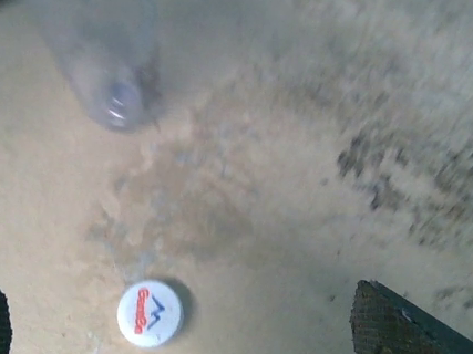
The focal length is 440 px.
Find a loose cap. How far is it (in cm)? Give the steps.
Position in the image: (150, 312)
Opposite edges: (116, 313), (183, 313)
Size in pixels = 183 - 116 = 67 px
Real size ≈ 3.3 cm
Distance from the camera = focal length × real size / size in pixels = 440 × 3.3 / 67 = 21.7 cm
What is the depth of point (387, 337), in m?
0.079
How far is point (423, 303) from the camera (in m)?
0.216
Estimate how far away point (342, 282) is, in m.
0.223
